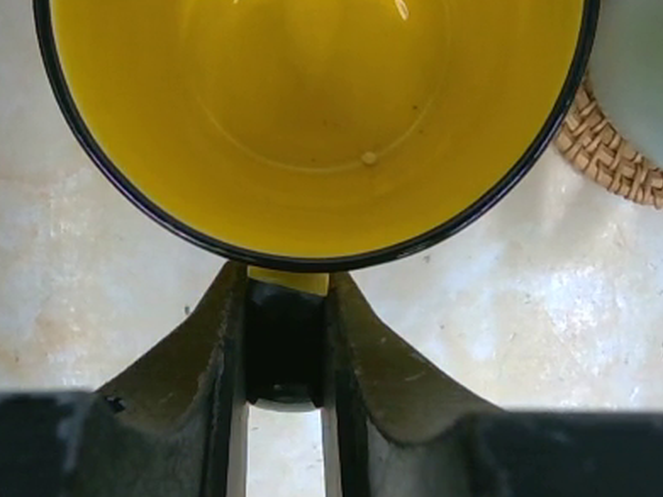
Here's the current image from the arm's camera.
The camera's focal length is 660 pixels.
The camera's distance to pixel (92, 275) comes out to 21cm.
Pixel (182, 419) lies at roughly 7cm from the camera.
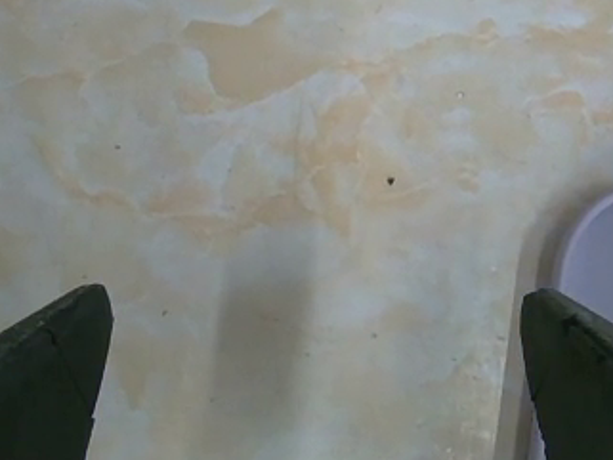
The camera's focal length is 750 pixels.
The camera's distance to pixel (442, 438) comes out to 23cm.
Pixel (46, 312) lies at roughly 13cm from the camera.
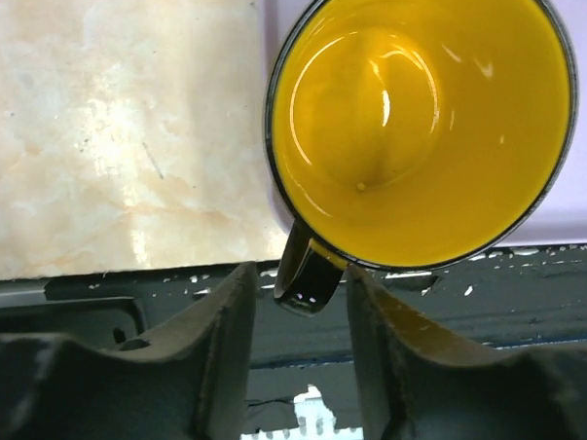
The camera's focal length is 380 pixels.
The camera's distance to pixel (260, 49) comes out to 18cm.
Pixel (490, 304) lies at roughly 22cm from the camera.
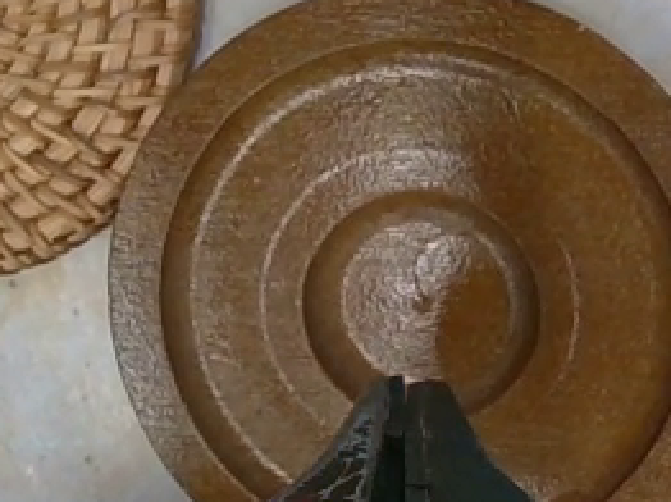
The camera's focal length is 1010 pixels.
The camera's distance to pixel (265, 370) comes out to 18cm.
Pixel (462, 475) lies at roughly 10cm from the camera.
